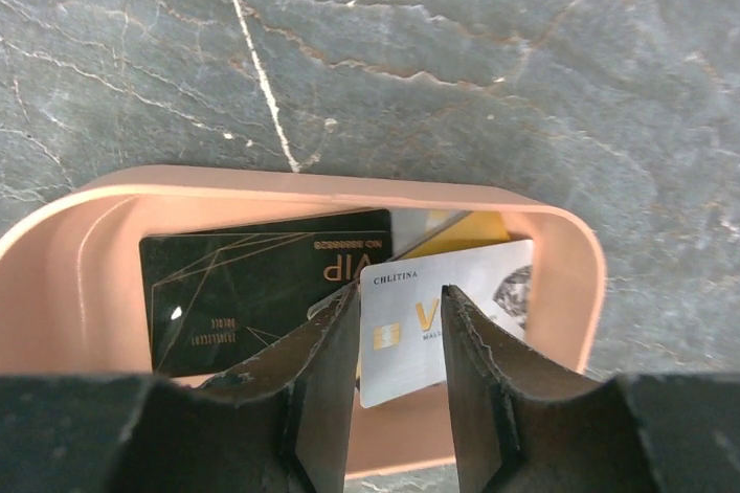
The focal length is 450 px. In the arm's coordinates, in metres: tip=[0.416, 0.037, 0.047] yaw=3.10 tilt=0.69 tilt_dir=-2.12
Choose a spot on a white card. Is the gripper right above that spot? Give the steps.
White card: pixel (403, 336)
Where the gripper would land: (381, 274)
Error right in the picture ≈ 0.009 m
Error up in the picture ≈ -0.028 m
Picture right, in the arm's axes = (cos(yaw), sin(yaw)) = (cos(3.10), sin(3.10)) = (-0.999, 0.042)
Picture up, in the arm's axes = (-sin(yaw), cos(yaw)) = (-0.042, -0.999)
Move = error right * picture right + error up * picture up = 0.009 * (-0.999, 0.042) + (-0.028) * (-0.042, -0.999) = (-0.008, 0.028) m
Target = tip + move = (0.416, 0.037) + (-0.008, 0.028) = (0.408, 0.065) m
Distance to move = sqrt((-0.008)^2 + 0.028^2) = 0.029 m
Lined up (within 0.02 m)? 0.029 >= 0.02, so no
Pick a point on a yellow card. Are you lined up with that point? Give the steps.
Yellow card: pixel (466, 229)
Where the gripper would land: (381, 274)
Error right in the picture ≈ 0.041 m
Error up in the picture ≈ 0.011 m
Picture right, in the arm's axes = (cos(yaw), sin(yaw)) = (cos(3.10), sin(3.10)) = (-0.999, 0.042)
Picture up, in the arm's axes = (-sin(yaw), cos(yaw)) = (-0.042, -0.999)
Move = error right * picture right + error up * picture up = 0.041 * (-0.999, 0.042) + 0.011 * (-0.042, -0.999) = (-0.041, -0.009) m
Target = tip + move = (0.416, 0.037) + (-0.041, -0.009) = (0.375, 0.028) m
Distance to move = sqrt((-0.041)^2 + (-0.009)^2) = 0.042 m
Lined up (within 0.02 m)? 0.042 >= 0.02, so no
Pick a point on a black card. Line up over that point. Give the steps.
Black card: pixel (256, 284)
Where the gripper would land: (381, 274)
Error right in the picture ≈ -0.043 m
Error up in the picture ≈ -0.002 m
Picture right, in the arm's axes = (cos(yaw), sin(yaw)) = (cos(3.10), sin(3.10)) = (-0.999, 0.042)
Picture up, in the arm's axes = (-sin(yaw), cos(yaw)) = (-0.042, -0.999)
Move = error right * picture right + error up * picture up = -0.043 * (-0.999, 0.042) + (-0.002) * (-0.042, -0.999) = (0.043, 0.000) m
Target = tip + move = (0.416, 0.037) + (0.043, 0.000) = (0.459, 0.037) m
Distance to move = sqrt(0.043^2 + 0.000^2) = 0.043 m
Lined up before moving (within 0.02 m)? 0.043 >= 0.02, so no
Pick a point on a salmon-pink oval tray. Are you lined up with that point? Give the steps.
Salmon-pink oval tray: pixel (47, 263)
Where the gripper would land: (381, 274)
Error right in the picture ≈ -0.103 m
Error up in the picture ≈ 0.015 m
Picture right, in the arm's axes = (cos(yaw), sin(yaw)) = (cos(3.10), sin(3.10)) = (-0.999, 0.042)
Picture up, in the arm's axes = (-sin(yaw), cos(yaw)) = (-0.042, -0.999)
Move = error right * picture right + error up * picture up = -0.103 * (-0.999, 0.042) + 0.015 * (-0.042, -0.999) = (0.102, -0.019) m
Target = tip + move = (0.416, 0.037) + (0.102, -0.019) = (0.518, 0.018) m
Distance to move = sqrt(0.102^2 + (-0.019)^2) = 0.104 m
Lined up (within 0.02 m)? 0.104 >= 0.02, so no
